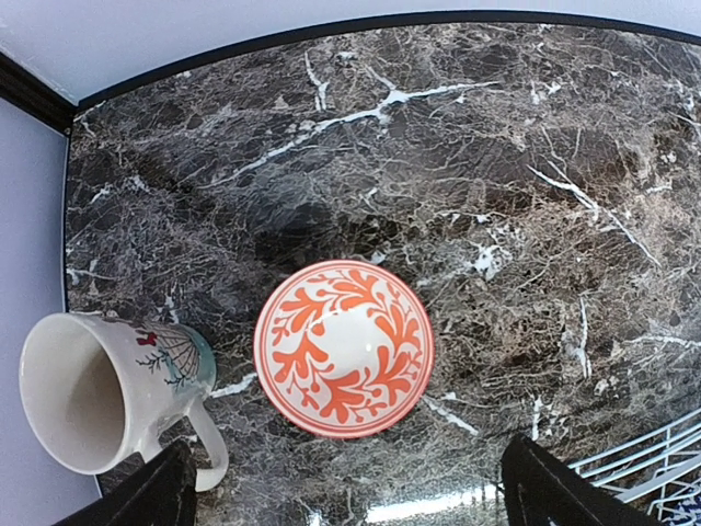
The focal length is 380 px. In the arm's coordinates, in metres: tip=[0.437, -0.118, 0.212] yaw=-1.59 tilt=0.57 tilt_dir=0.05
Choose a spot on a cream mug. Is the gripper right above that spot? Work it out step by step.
Cream mug: pixel (105, 382)
Going straight down, the gripper lands at: (360, 375)
Error right in the image ~ -0.190 m
Error up in the image ~ -0.010 m
Image right, in the arm's axes = (cos(yaw), sin(yaw)) = (cos(-1.59), sin(-1.59)) = (-0.019, -1.000)
Image up, in the arm's axes = (-sin(yaw), cos(yaw)) = (1.000, -0.019)
Move = error right * image right + error up * image up = -0.190 * (-0.019, -1.000) + (-0.010) * (1.000, -0.019) = (-0.006, 0.190) m
New position = tip + move = (0.437, -0.118) + (-0.006, 0.190) = (0.431, 0.072) m
Length of the move = sqrt((-0.006)**2 + 0.190**2) = 0.190 m
Lined up (within 0.02 m)? 0.190 >= 0.02, so no
